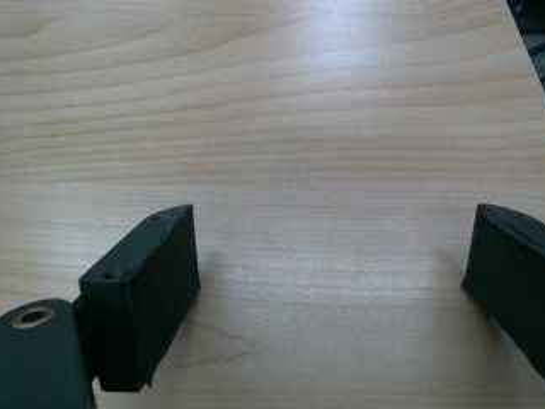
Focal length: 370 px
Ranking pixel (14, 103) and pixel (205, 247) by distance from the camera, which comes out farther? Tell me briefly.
Of pixel (14, 103) and pixel (205, 247), the one with the larger depth is pixel (14, 103).
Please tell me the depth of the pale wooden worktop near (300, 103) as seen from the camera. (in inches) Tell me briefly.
The pale wooden worktop near (300, 103) sits 5.4 inches from the camera.
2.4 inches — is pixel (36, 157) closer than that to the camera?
No
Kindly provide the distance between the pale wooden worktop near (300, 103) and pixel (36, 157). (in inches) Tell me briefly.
The distance of the pale wooden worktop near (300, 103) from pixel (36, 157) is about 3.7 inches.
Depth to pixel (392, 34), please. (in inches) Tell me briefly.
The range from the camera to pixel (392, 34) is 5.9 inches.
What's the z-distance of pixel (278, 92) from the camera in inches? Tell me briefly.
The range from the camera to pixel (278, 92) is 5.5 inches.
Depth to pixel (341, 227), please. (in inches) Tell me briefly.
Pixel (341, 227) has a depth from the camera of 4.4 inches.
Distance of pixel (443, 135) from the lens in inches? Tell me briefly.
Along the camera's viewing axis, pixel (443, 135) is 4.9 inches out.
